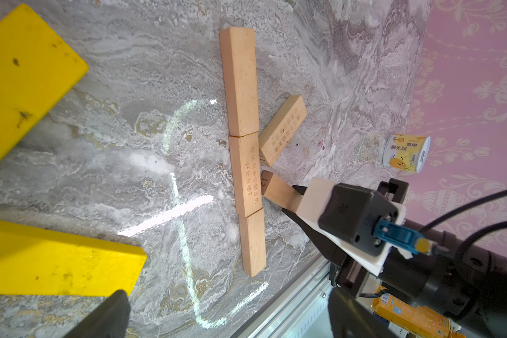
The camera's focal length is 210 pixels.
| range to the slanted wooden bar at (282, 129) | 21.0 centimetres. |
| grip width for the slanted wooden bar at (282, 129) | 2.9 centimetres. |
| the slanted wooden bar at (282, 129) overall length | 7.8 centimetres. |
